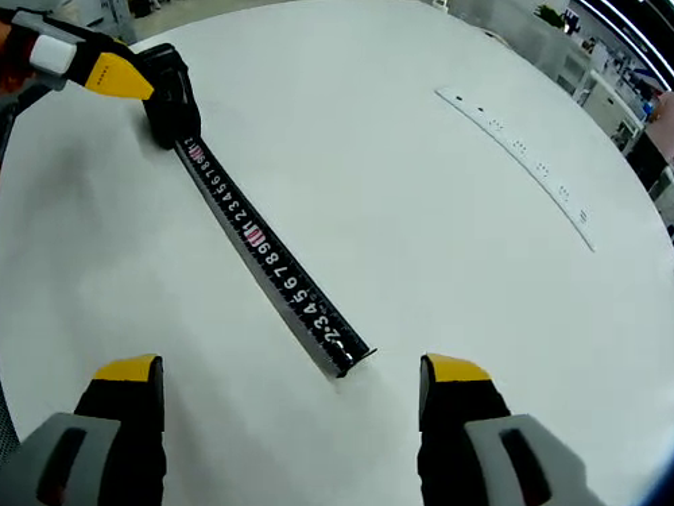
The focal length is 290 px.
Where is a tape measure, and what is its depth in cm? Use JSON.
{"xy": [336, 347], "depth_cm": 14.8}
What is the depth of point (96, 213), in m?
0.206
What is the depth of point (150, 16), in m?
2.708
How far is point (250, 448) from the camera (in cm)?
12.8
